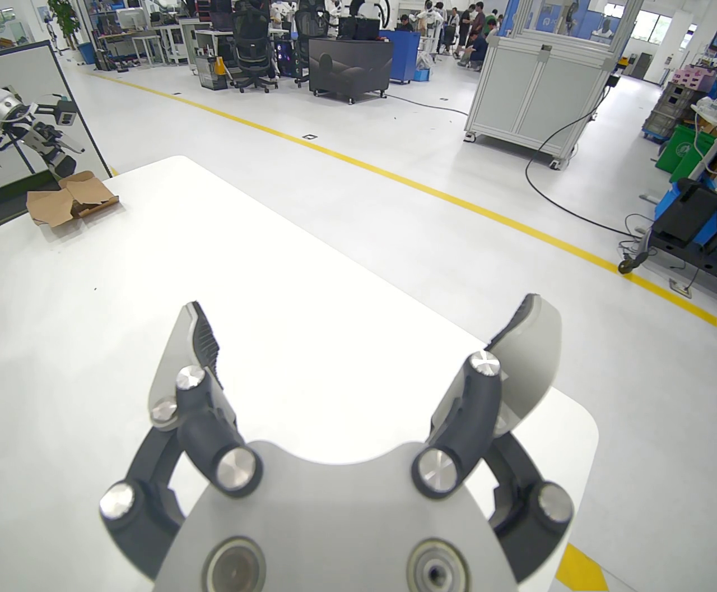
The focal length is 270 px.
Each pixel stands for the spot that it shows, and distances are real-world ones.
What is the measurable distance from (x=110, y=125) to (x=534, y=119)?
11.725 ft

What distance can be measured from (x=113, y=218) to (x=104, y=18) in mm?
4187

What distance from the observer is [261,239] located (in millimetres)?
484

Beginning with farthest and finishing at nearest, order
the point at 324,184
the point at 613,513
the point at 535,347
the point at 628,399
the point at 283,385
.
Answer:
the point at 324,184
the point at 628,399
the point at 613,513
the point at 283,385
the point at 535,347

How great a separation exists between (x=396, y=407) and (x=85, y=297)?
476 millimetres

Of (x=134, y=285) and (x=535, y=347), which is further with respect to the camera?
(x=134, y=285)

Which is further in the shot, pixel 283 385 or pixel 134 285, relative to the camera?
pixel 134 285

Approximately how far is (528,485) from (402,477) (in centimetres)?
3.9

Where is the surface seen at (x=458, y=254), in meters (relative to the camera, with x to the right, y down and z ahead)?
(0.552, -0.141, 1.461)

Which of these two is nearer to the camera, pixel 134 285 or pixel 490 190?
pixel 134 285

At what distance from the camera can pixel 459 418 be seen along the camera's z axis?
0.07 meters

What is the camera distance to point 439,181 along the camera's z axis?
6.667 feet

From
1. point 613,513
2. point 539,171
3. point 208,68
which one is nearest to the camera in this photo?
point 613,513

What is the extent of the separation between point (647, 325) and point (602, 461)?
0.81 metres

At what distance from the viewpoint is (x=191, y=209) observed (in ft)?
1.75

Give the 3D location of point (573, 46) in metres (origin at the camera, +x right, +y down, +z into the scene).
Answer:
(1.496, -1.612, 1.686)

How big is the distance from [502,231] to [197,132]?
2544 mm

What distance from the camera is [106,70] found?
3.00 metres

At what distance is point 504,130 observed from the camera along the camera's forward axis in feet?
7.52

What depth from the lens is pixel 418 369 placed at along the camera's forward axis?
1.078 ft

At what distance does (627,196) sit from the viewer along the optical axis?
7.216ft

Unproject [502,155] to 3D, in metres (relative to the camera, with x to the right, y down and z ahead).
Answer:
(1.397, -1.199, 2.538)

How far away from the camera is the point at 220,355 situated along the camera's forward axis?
1.081 feet
